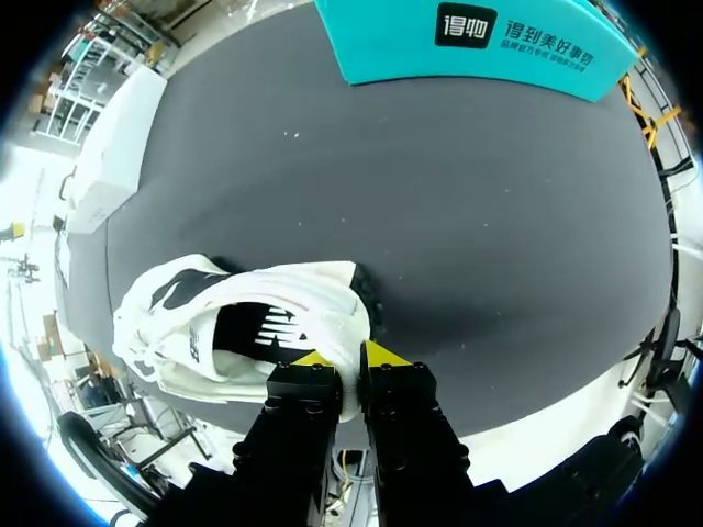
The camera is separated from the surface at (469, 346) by 183 mm.
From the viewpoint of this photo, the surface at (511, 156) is 176 mm away.
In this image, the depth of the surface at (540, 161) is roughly 169 mm.
